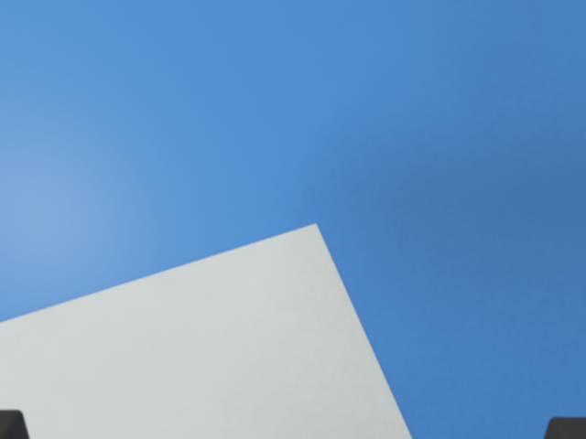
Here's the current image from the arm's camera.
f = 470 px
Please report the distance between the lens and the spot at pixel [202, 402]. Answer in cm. Approximately 23.2cm.
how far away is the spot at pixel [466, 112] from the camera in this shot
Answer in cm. 33.6cm, roughly.
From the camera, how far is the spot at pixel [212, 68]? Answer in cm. I'd estimate 32.7cm.
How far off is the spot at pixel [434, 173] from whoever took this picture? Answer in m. That's 0.310m.
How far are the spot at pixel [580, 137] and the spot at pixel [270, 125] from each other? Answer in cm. Close to 22.5cm.
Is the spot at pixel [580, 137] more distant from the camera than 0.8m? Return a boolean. False
